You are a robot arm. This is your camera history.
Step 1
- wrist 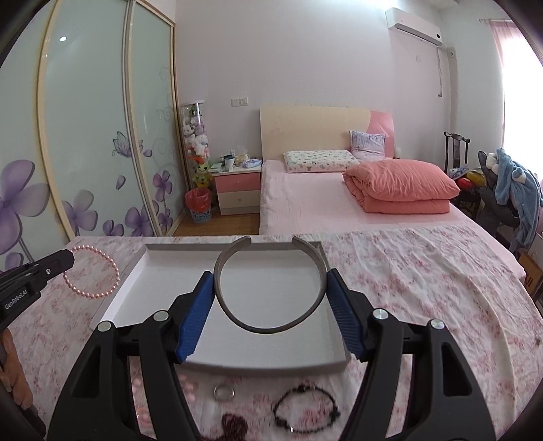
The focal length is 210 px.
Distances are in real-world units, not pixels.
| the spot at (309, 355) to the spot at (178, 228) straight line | 1.96m |
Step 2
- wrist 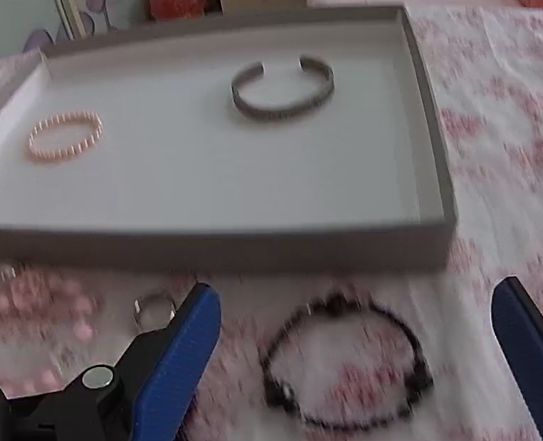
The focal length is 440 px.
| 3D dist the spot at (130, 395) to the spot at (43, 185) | 0.23m |
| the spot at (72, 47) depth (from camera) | 0.34m |
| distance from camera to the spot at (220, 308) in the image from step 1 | 0.26m |
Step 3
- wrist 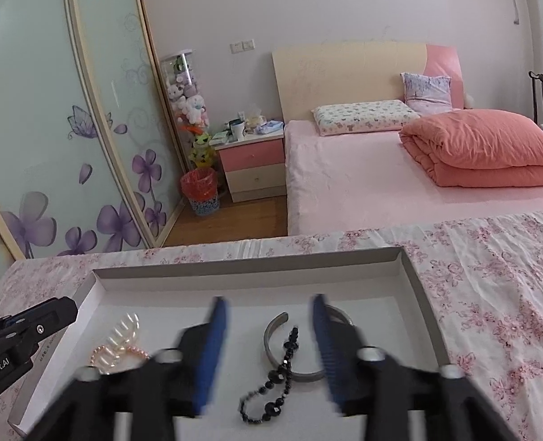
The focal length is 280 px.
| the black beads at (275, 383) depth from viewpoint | 0.17m |
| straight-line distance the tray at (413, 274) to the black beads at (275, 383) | 0.13m |
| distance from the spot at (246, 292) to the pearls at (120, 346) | 0.13m |
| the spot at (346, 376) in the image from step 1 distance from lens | 0.17m |
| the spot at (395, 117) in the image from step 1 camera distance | 1.90m |
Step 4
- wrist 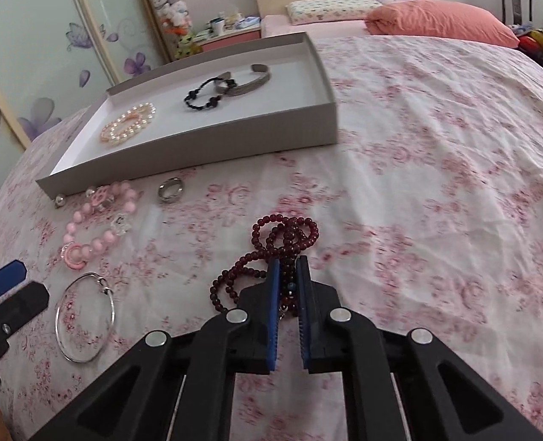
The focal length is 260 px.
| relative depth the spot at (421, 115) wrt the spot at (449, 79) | -0.03m |
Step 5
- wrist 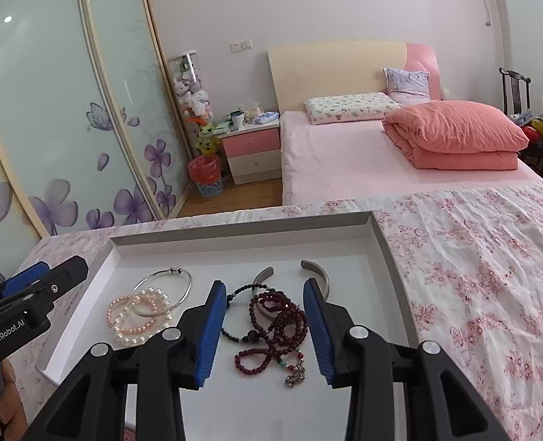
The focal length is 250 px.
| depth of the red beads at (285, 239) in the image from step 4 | 0.14m |
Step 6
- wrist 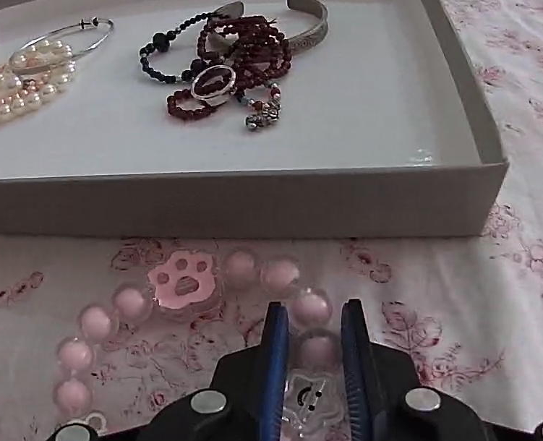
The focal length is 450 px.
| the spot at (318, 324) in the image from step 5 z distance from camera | 0.09m |
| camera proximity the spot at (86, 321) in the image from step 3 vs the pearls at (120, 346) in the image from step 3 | the pearls at (120, 346) in the image from step 3 |
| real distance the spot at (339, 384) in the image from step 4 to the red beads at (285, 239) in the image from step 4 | 0.08m |
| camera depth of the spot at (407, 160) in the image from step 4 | 0.16m |
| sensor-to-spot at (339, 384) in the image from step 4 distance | 0.10m |
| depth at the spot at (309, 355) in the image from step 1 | 0.19m |
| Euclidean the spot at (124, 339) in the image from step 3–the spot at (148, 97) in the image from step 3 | 1.92m |
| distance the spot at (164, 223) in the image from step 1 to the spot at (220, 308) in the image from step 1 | 1.68m |
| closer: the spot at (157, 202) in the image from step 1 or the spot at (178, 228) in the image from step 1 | the spot at (157, 202) in the image from step 1 |
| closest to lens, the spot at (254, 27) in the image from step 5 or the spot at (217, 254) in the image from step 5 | the spot at (217, 254) in the image from step 5 |
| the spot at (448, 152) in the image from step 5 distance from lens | 0.81m |
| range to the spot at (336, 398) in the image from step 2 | 0.15m |
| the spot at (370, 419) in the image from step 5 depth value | 0.04m |
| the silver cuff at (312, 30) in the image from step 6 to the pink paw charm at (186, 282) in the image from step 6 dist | 0.14m |
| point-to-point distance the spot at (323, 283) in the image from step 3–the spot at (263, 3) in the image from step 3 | 2.08m |
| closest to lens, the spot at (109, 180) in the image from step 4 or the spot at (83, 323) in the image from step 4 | the spot at (83, 323) in the image from step 4 |
